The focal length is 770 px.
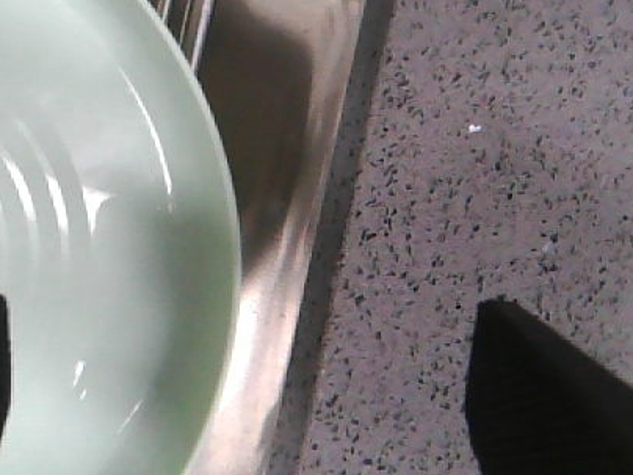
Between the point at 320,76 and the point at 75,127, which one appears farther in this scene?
the point at 320,76

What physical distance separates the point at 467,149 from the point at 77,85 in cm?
10.8

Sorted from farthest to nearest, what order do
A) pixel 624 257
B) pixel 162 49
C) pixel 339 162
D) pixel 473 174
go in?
pixel 624 257 > pixel 473 174 > pixel 339 162 > pixel 162 49

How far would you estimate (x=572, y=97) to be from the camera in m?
0.239

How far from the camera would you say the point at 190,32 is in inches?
7.81

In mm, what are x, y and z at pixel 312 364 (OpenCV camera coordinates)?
(-1, 32, 207)

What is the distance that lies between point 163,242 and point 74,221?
0.073ft

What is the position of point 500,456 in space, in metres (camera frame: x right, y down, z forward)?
(0.018, 0.022, 0.083)

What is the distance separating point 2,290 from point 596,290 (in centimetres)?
17.3

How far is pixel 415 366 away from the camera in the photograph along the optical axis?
8.72 inches

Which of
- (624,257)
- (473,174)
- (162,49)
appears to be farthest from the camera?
(624,257)

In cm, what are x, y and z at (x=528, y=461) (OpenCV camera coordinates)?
(2.4, 2.6, 9.9)

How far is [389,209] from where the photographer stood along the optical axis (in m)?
0.212

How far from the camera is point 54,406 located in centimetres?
18.2

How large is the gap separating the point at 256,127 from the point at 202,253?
0.155 feet

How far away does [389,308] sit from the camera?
216mm

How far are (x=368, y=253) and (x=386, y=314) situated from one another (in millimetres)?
18

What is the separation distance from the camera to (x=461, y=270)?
0.742 ft

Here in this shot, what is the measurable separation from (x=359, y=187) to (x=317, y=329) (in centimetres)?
3.8

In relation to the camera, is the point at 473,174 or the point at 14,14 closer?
the point at 14,14

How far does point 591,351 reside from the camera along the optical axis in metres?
0.254

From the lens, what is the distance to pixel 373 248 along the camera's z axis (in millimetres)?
212

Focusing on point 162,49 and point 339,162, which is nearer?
point 162,49
